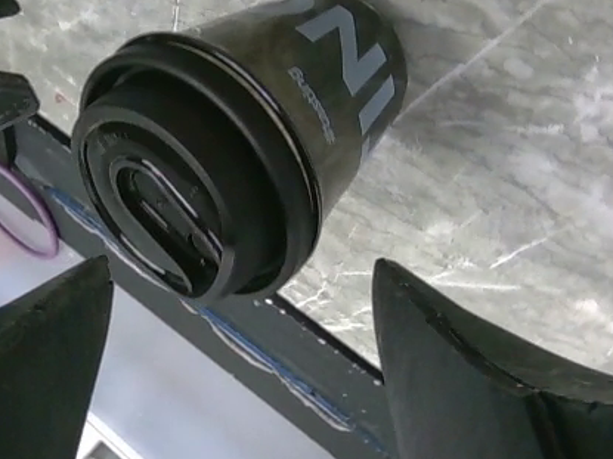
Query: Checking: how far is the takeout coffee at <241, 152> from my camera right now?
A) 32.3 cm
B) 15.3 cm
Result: B
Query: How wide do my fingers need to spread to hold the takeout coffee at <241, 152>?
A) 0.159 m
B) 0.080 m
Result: B
